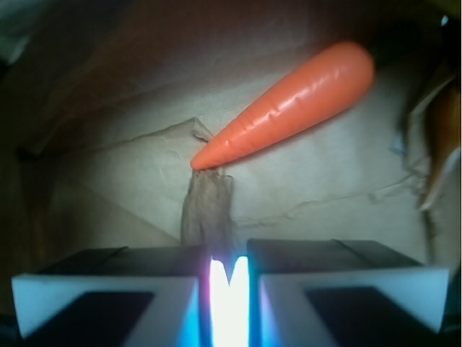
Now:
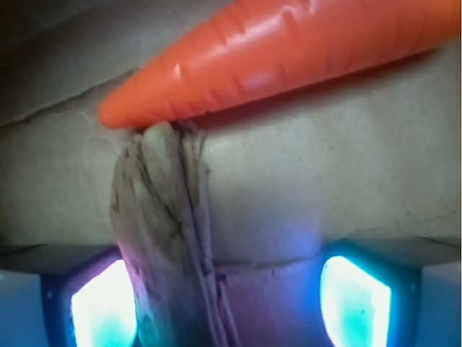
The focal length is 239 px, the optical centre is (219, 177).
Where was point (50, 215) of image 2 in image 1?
[142, 191]
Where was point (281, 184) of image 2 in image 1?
[266, 177]
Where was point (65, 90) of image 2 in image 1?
[152, 124]
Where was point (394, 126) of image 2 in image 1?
[325, 149]
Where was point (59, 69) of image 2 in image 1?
[149, 112]
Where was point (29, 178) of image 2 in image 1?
[129, 171]
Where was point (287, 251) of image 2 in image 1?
[268, 211]
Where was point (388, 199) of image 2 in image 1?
[319, 186]
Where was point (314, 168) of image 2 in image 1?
[283, 170]
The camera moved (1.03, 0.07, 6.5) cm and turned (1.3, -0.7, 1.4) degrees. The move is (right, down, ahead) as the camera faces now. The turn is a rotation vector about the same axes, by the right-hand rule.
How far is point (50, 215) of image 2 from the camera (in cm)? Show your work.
Match in image 1: (142, 191)
Lens distortion: too large to triangulate
Depth by eye ≈ 7.0 cm
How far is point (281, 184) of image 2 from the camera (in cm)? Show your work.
Match in image 1: (266, 177)
Lens distortion: small
With the camera's turn undone = (266, 177) rotated by (-1.3, 0.7, -1.4) degrees = (269, 181)
Shift in x = 269 - 281 = -12 px
Pixels from centre = 269 - 219 = 50 px
Depth = (focal length * move right - pixels from centre * move ahead) / shift = (239 * 1.03 - 50 * 6.5) / (-12) = (246.17 - 325) / (-12) = -78.83 / (-12) = 6.6 cm
